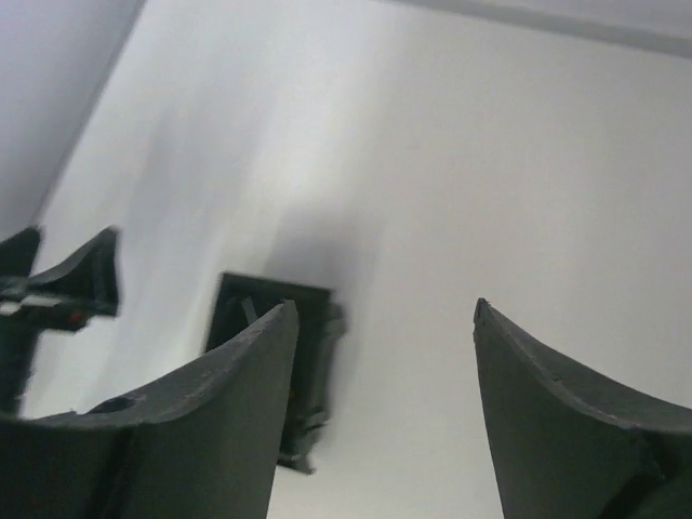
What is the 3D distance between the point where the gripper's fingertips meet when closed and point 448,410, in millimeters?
354

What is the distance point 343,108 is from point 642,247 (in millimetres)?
362

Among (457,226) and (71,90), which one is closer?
(457,226)

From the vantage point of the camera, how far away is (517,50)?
20.11 inches

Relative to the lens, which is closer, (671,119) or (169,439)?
(169,439)

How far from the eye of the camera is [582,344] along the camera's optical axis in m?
0.440

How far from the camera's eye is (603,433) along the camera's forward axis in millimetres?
58

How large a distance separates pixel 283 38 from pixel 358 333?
0.381 m

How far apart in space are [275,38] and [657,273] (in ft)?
1.708

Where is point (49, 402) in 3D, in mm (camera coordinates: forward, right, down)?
(590, -353, 172)

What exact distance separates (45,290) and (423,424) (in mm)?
355

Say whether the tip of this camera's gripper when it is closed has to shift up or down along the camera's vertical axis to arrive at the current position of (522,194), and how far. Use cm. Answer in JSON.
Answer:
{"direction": "up", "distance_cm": 8.7}

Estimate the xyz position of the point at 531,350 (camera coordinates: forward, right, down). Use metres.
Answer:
(0.099, 0.041, 0.020)

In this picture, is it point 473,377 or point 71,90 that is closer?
point 473,377

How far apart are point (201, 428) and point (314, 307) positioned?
13.98 inches

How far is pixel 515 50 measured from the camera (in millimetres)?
511

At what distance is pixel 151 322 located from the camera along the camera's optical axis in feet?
1.876

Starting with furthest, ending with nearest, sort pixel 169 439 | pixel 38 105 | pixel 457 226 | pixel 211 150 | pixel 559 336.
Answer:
pixel 38 105 > pixel 211 150 > pixel 457 226 > pixel 559 336 > pixel 169 439

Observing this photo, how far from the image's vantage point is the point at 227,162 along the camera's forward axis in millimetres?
584

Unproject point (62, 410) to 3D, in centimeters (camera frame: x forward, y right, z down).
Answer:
(58.2, -33.5, 17.9)

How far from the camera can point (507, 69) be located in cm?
51.0

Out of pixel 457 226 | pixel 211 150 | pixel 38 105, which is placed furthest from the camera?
pixel 38 105

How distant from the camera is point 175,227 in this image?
23.14 inches

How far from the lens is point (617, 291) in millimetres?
439

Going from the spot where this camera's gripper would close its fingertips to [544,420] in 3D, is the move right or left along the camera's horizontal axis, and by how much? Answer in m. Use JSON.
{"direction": "right", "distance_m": 0.023}

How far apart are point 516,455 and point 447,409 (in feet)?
1.272

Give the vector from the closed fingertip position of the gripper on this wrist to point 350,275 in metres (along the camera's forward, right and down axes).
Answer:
(0.367, -0.006, 0.000)
